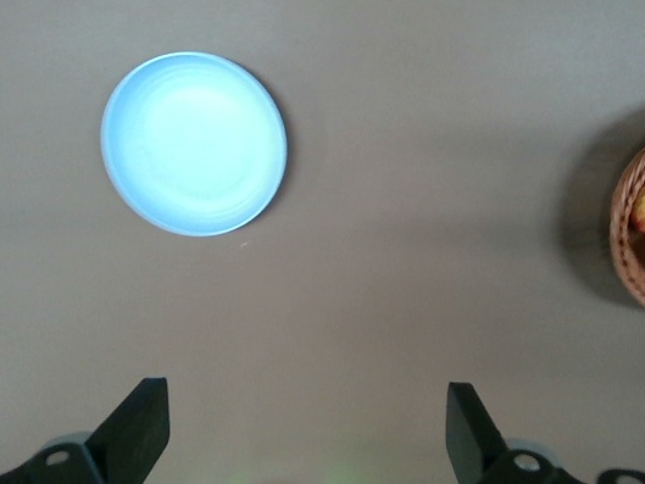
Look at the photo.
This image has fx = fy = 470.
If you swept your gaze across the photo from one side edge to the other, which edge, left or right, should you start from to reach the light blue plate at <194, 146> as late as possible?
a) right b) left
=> a
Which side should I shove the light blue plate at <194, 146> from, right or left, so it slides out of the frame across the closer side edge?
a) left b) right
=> b
